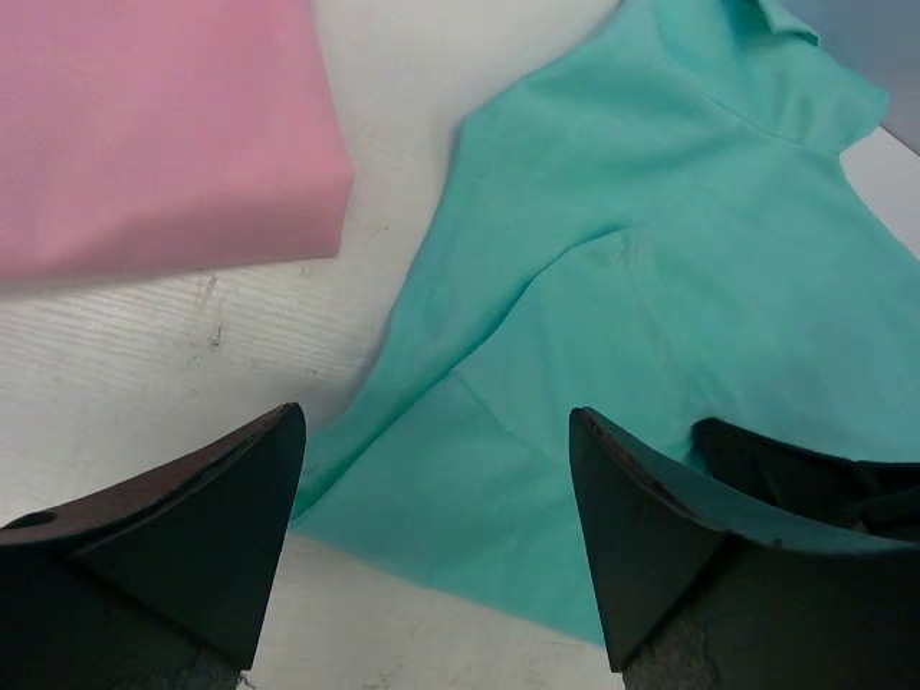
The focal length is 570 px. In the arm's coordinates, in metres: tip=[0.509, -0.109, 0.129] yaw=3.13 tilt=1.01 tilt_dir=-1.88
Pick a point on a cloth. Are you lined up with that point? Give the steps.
Cloth: pixel (653, 252)
Spot straight below the gripper: (344, 402)
Offset right in the picture ≈ 0.170 m
Offset up in the picture ≈ 0.084 m
Picture right, in the arm's axes = (cos(yaw), sin(yaw)) = (cos(3.13), sin(3.13)) = (-1.000, 0.012)
Picture up, in the arm's axes = (-sin(yaw), cos(yaw)) = (-0.012, -1.000)
Move = offset right × picture right + offset up × picture up = 0.170 × (-1.000, 0.012) + 0.084 × (-0.012, -1.000) = (-0.171, -0.082) m
Target = tip + move = (0.509, -0.109) + (-0.171, -0.082) = (0.338, -0.191) m
Length of the move = √((-0.171)² + (-0.082)²) = 0.190 m
Lined up (within 0.02 m)? 0.190 ≥ 0.02, so no
